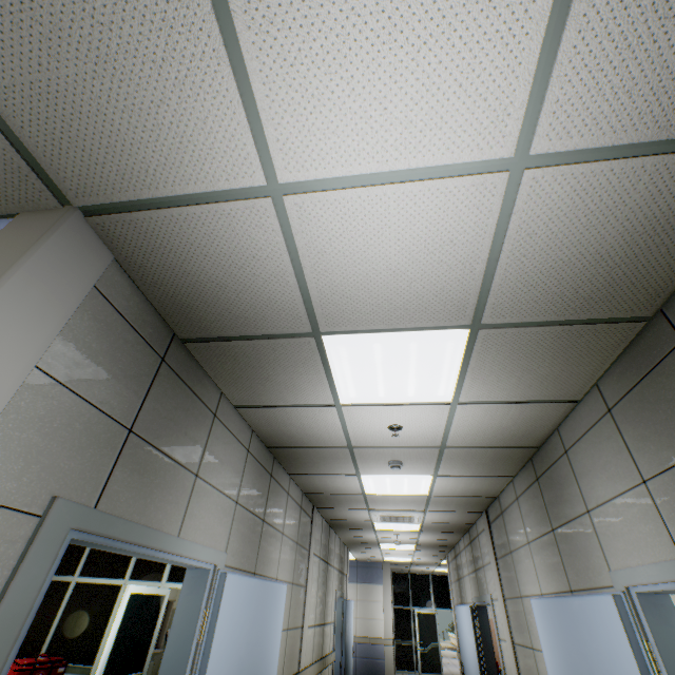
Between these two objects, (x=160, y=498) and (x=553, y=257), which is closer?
(x=553, y=257)

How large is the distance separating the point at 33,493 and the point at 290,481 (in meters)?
3.79

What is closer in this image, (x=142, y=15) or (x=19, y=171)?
(x=142, y=15)

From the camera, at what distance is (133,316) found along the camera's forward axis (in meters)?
1.96

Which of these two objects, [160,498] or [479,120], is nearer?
[479,120]

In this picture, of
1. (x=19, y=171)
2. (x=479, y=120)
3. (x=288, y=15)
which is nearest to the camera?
(x=288, y=15)

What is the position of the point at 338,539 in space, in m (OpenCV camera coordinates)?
(0.01, 5.19, 8.68)

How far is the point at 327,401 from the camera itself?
297 centimetres

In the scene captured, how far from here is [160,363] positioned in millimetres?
2182

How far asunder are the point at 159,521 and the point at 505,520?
4.61 meters

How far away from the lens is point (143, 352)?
203 cm

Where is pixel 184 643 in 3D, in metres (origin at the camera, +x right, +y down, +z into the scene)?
(-1.08, 2.16, 2.38)

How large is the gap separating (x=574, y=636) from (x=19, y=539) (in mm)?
3810

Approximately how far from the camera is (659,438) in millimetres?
1972

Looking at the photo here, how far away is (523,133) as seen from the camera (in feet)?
4.14

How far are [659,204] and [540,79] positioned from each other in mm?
805

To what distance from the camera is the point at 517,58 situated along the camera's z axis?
1084mm

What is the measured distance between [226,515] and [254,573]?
1034mm

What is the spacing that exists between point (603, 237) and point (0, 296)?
2540 mm

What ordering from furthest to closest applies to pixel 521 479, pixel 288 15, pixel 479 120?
pixel 521 479 > pixel 479 120 > pixel 288 15

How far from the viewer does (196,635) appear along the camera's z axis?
243 centimetres

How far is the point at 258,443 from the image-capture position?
374 cm

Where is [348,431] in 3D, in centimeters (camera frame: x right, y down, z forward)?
(11, 97, 346)
